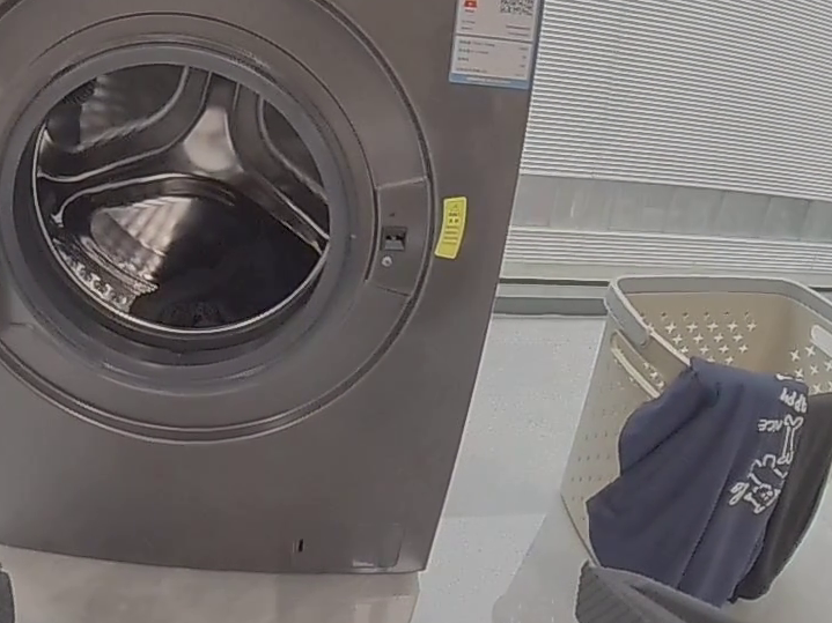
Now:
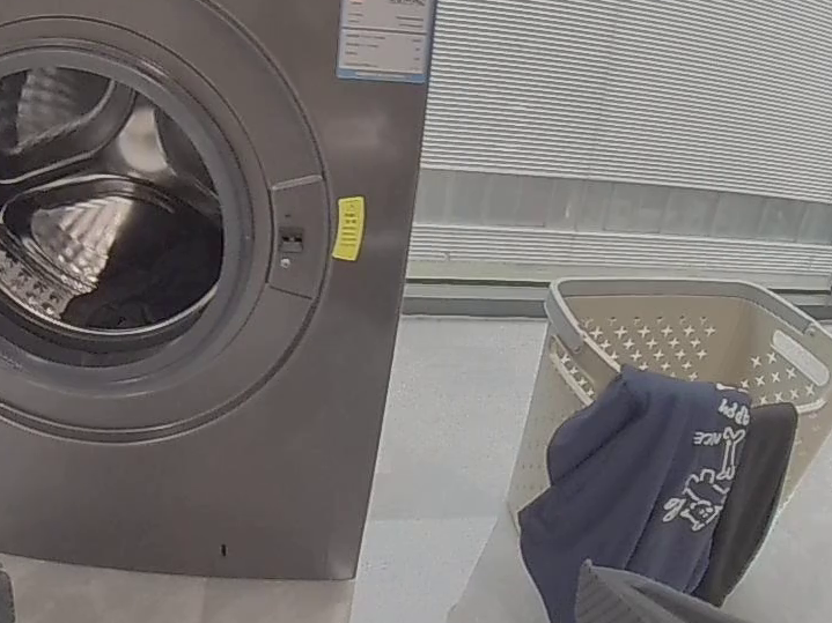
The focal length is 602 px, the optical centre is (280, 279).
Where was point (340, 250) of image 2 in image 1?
[442, 248]
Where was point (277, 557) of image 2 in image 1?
[351, 551]
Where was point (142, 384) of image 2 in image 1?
[234, 382]
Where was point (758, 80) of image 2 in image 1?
[782, 82]
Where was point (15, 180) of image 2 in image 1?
[75, 179]
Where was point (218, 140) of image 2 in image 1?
[328, 139]
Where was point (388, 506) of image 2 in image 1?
[446, 500]
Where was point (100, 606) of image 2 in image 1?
[172, 605]
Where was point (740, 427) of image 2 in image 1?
[798, 414]
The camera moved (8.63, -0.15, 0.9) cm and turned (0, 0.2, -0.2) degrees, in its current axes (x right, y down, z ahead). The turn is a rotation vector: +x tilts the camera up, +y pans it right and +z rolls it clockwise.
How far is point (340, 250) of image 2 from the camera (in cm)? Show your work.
In image 1: (442, 248)
Lens distortion: small
Corrected for the turn = (442, 248) rotated by (0, -0.2, 0.2) degrees = (440, 249)
Parallax in x = 440 - 340 = 100 px
Pixels from centre = 440 - 280 = 160 px
Depth = (focal length · move right - pixels from centre · move ahead) / parallax = (602 · 8.63 - 160 · 0.9) / 100 = (5195.26 - 144) / 100 = 5051.26 / 100 = 50.5 cm
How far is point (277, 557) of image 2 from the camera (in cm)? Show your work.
In image 1: (351, 551)
Lens distortion: too large to triangulate
Depth ≈ 67.7 cm
